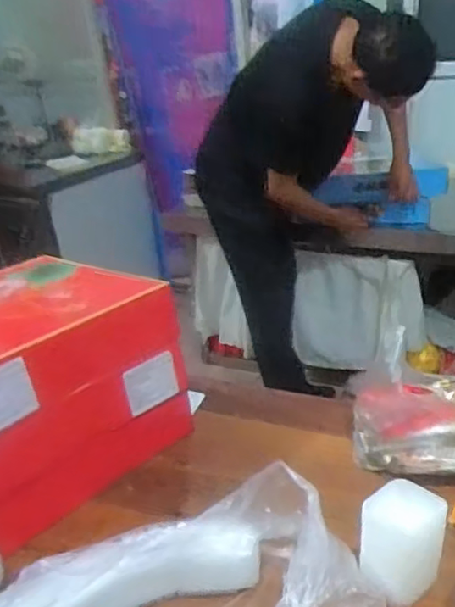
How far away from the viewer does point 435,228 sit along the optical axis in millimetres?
2189

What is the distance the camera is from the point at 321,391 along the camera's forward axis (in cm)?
236.6

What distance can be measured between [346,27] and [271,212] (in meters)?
0.646

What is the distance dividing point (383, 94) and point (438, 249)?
66.3cm

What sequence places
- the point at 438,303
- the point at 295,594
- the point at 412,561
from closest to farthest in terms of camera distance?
the point at 295,594, the point at 412,561, the point at 438,303

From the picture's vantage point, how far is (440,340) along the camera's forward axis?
94.18 inches

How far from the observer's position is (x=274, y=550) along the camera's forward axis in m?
0.789

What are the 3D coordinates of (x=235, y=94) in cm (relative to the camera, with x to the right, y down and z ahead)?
(3.3, -55.4, 189.5)

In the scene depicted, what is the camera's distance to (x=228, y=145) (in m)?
1.974

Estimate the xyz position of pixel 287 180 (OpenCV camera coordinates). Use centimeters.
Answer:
(18.6, -34.3, 193.4)

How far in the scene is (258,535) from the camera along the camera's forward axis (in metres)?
0.738

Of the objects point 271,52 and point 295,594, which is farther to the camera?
point 271,52

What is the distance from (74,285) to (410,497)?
711 mm

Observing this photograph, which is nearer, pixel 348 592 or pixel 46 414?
pixel 348 592

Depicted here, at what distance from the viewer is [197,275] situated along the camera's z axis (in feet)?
8.519

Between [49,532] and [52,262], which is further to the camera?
[52,262]

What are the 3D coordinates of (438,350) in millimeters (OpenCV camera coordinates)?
(842, 191, 2399)

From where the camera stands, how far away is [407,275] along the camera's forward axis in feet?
6.941

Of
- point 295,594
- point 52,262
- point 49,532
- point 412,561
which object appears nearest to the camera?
point 295,594

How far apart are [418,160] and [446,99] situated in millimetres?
235

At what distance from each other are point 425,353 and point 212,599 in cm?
179.1

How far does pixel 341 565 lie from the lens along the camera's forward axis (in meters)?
0.660

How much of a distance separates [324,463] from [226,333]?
1.698m
